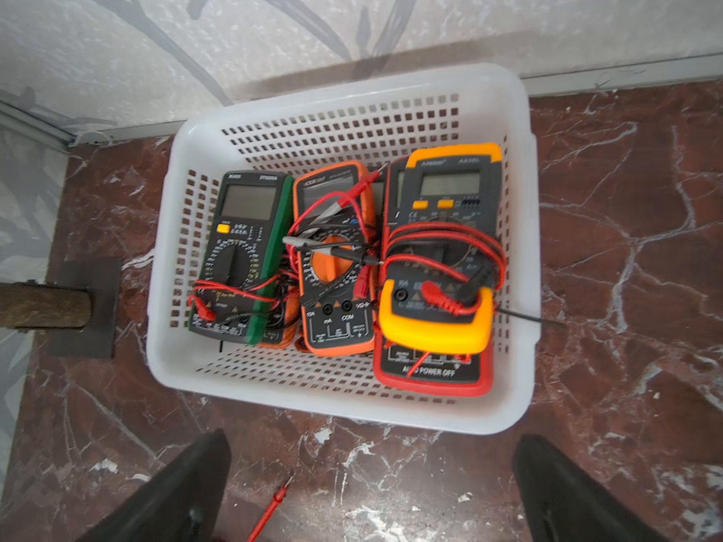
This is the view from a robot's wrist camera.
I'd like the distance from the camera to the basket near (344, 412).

239mm

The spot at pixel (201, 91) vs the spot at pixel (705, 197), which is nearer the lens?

the spot at pixel (705, 197)

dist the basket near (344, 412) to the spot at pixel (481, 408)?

103mm

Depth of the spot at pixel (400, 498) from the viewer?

317mm

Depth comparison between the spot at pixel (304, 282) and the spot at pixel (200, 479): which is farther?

the spot at pixel (304, 282)

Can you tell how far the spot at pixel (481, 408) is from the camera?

214mm

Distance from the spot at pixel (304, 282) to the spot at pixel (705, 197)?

376mm

